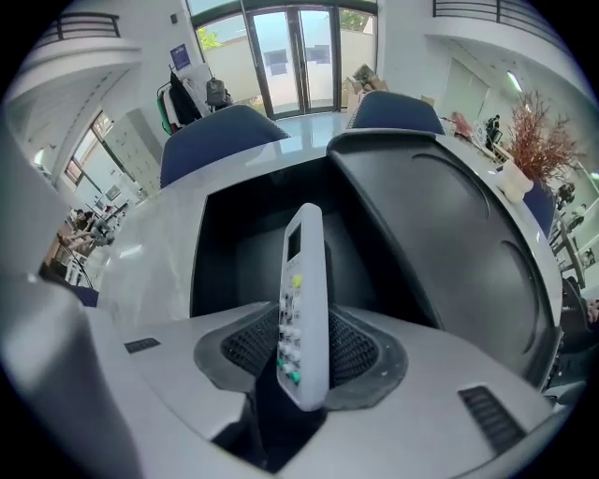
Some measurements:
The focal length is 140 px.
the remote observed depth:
90 mm
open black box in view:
YES
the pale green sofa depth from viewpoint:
Not visible
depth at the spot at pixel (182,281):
136 mm
